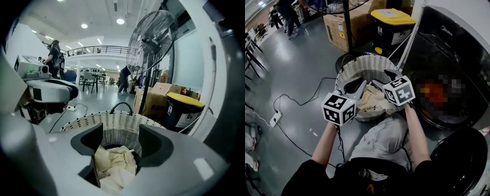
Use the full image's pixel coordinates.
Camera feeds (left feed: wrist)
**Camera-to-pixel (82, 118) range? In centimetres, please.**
24.0 cm.

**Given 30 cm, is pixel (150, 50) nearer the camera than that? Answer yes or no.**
No.

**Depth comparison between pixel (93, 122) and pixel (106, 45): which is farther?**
Pixel (106, 45).

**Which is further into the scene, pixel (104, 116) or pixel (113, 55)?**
Pixel (113, 55).

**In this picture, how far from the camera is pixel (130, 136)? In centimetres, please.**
35.7 cm.

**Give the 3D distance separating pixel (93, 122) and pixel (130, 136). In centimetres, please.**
26.5 cm.

